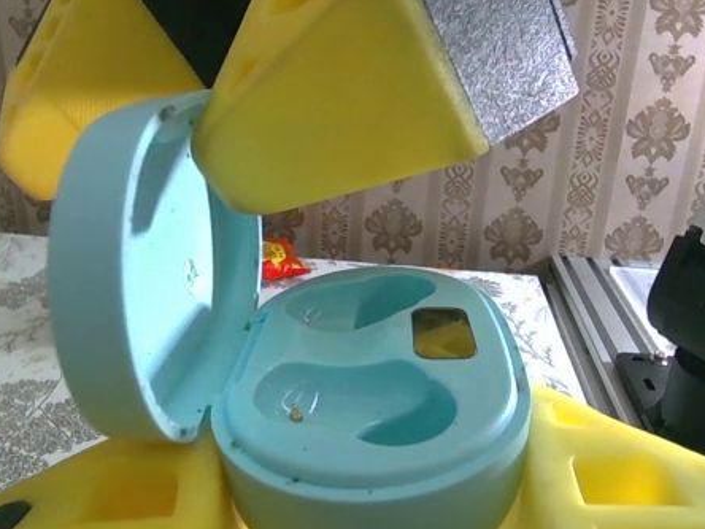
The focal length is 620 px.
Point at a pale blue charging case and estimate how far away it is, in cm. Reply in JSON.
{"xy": [373, 455], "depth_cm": 6.4}
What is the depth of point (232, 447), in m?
0.07
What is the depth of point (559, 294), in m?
0.67
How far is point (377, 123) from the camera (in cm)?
8.5
